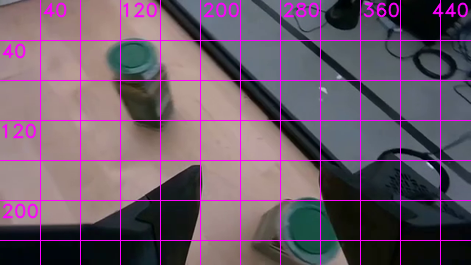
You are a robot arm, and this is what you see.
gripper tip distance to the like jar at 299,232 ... 8 cm
